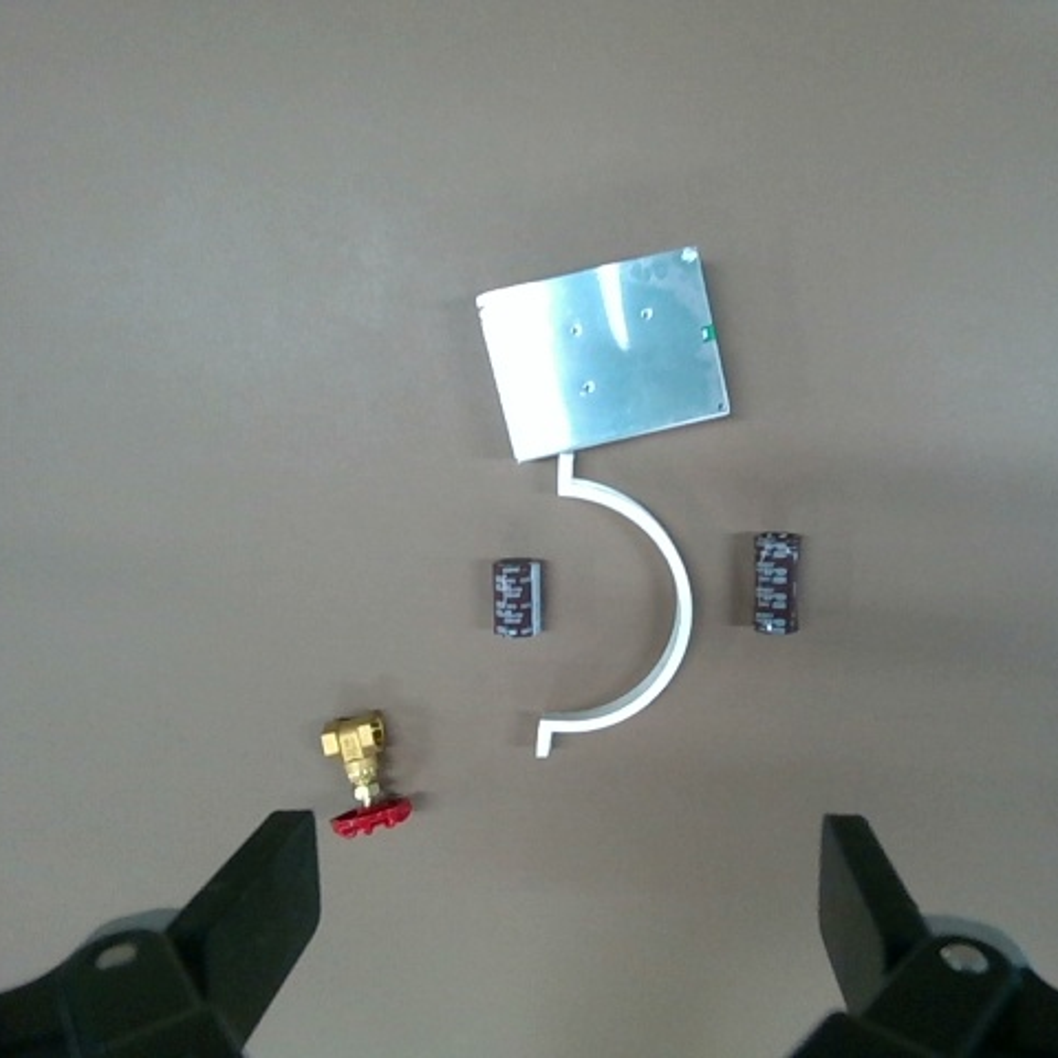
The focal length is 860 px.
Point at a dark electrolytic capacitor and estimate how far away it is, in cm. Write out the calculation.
Position in the image: (774, 549)
Edges: (778, 532), (778, 633)
Size in the image = 633 - 532 = 101 px
True size ≈ 6.4 cm
Depth = focal length * true size / size in the image = 860 * 6.4 / 101 = 54.5 cm
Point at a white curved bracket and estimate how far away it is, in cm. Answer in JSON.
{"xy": [574, 486], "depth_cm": 52.5}
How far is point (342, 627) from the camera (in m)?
0.562
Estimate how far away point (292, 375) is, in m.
0.532
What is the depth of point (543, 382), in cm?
50.0
